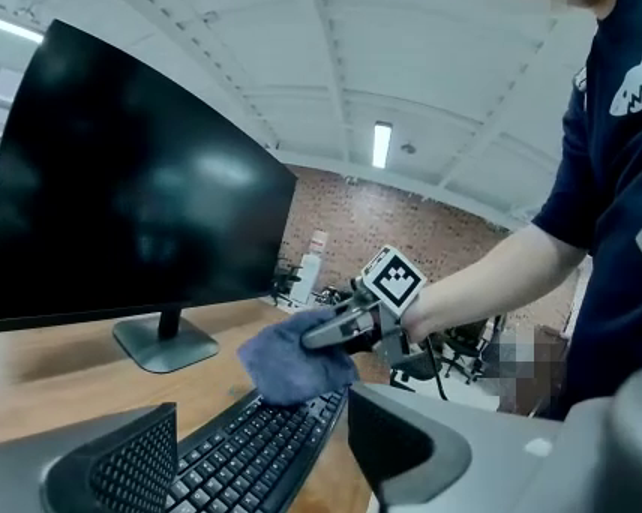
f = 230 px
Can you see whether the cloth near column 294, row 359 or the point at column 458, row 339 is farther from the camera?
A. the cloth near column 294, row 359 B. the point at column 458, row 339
B
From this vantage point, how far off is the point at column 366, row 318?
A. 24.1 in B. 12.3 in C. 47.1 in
B
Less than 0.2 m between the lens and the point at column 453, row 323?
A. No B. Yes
A
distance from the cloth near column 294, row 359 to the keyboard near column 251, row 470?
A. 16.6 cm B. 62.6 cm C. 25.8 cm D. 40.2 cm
A
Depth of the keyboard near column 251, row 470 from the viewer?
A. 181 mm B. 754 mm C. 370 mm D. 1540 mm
A
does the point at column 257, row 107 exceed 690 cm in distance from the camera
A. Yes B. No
B
